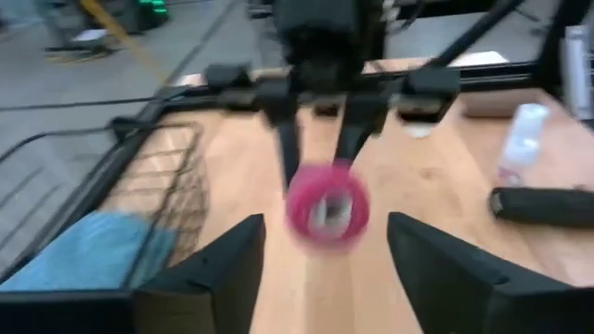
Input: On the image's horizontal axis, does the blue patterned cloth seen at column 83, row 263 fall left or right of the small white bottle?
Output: Left
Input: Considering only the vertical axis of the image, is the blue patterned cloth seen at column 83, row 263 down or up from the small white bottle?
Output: Down
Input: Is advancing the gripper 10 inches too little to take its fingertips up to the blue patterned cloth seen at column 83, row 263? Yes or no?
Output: No
